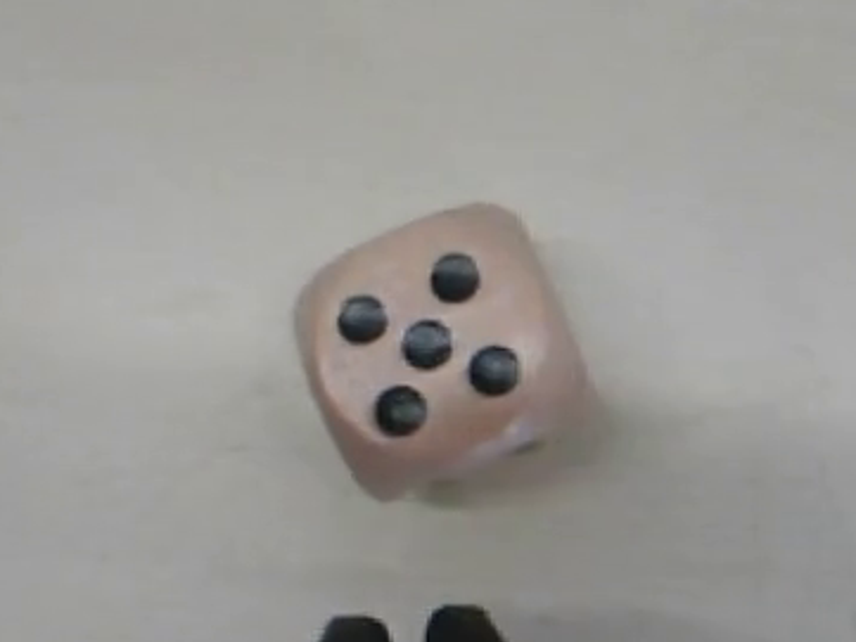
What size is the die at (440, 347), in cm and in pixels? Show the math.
Physical span ≈ 2.9 cm
Edge pixels: (318, 402), (554, 297)
Span in pixels = sqrt((554 - 318)^2 + (402 - 297)^2) = 258 px
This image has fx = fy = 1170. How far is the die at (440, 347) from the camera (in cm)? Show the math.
Distance = focal length * physical span / span in pixels = 1170 * 2.9 / 258 = 13.2 cm
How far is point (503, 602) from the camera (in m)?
0.156
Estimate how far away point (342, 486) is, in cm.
16.1
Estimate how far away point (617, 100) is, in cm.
15.8
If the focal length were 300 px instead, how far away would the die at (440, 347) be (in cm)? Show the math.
Distance = focal length * physical span / span in pixels = 300 * 2.9 / 258 = 3.4 cm
